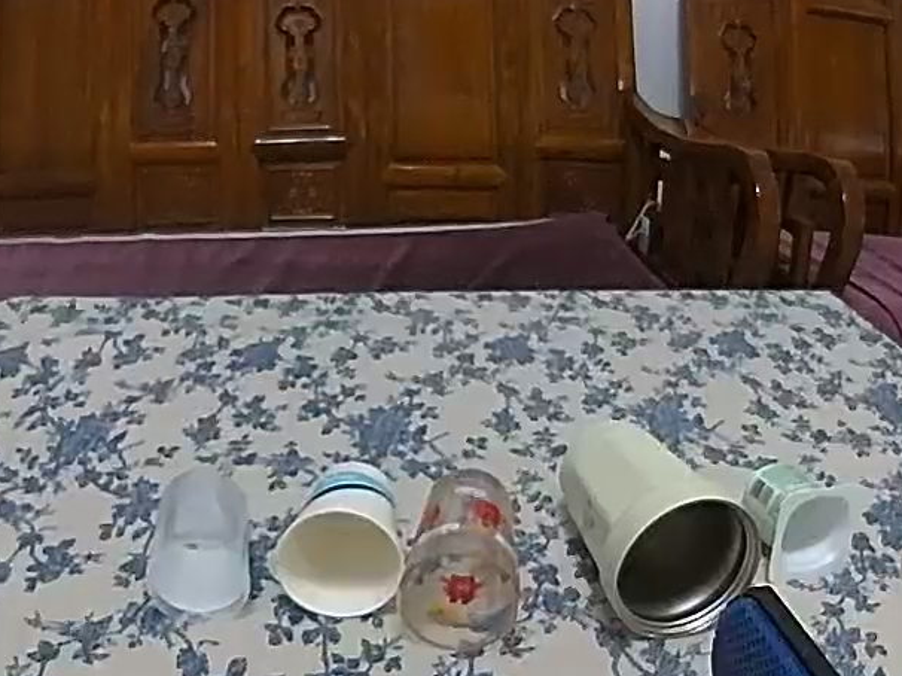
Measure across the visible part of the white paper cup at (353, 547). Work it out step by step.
Actual size: about 6.8 cm
Edge pixels: (300, 511), (399, 579)
Size in pixels = sqrt((399 - 300)^2 + (579 - 511)^2) = 120 px
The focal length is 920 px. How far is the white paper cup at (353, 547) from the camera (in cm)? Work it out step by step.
Distance from the camera = focal length * actual size / size in pixels = 920 * 6.8 / 120 = 52.1 cm
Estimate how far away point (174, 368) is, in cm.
80.3
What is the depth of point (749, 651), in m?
0.102
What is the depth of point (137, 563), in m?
0.550
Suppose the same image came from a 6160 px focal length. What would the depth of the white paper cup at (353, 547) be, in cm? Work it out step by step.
Distance from the camera = focal length * actual size / size in pixels = 6160 * 6.8 / 120 = 349.1 cm
